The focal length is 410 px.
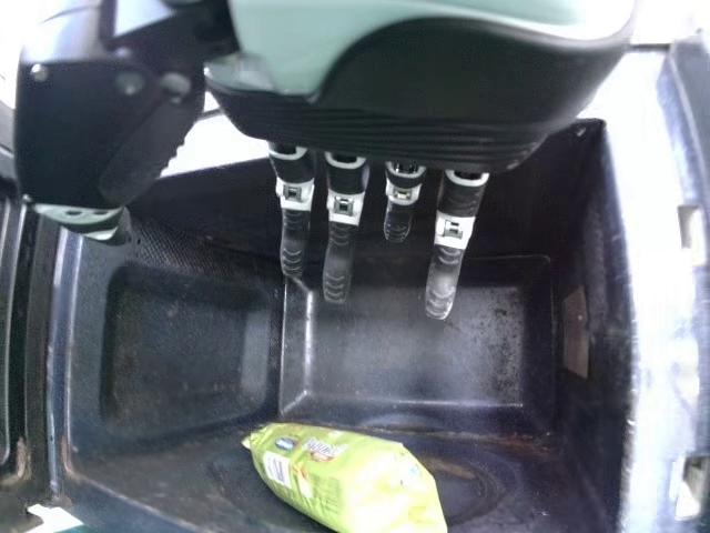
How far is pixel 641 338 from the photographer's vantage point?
0.125 metres

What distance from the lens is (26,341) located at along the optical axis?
7.20 inches

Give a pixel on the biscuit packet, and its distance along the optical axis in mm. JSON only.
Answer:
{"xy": [343, 482], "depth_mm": 164}

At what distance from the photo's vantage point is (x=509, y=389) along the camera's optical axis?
41.1 cm

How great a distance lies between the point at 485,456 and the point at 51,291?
362mm

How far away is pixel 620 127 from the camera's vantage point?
0.143m

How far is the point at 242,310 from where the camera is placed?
41.6 centimetres

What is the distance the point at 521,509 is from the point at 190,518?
187 millimetres

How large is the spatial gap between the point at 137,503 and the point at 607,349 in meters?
0.259

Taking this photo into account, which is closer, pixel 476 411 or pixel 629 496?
pixel 629 496

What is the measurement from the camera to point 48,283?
0.205 metres

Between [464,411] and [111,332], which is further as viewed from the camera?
[464,411]

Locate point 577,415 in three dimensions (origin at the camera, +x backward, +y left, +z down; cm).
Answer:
(-22.9, -13.5, 11.5)

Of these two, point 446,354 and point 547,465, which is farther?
point 446,354

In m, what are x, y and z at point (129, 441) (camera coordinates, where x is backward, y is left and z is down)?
(-0.246, 0.180, 0.151)

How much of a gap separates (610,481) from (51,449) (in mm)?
308

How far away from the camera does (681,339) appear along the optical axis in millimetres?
118

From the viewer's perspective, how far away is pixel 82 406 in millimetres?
209
